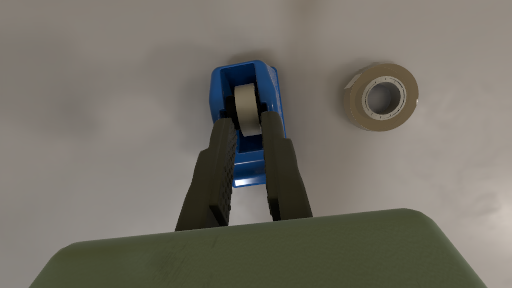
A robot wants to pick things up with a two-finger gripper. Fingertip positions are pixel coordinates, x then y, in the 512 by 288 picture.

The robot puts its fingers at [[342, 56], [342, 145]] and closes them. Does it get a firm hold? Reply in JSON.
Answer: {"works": false, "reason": "slips"}

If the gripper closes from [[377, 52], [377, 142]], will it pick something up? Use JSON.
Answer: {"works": true}

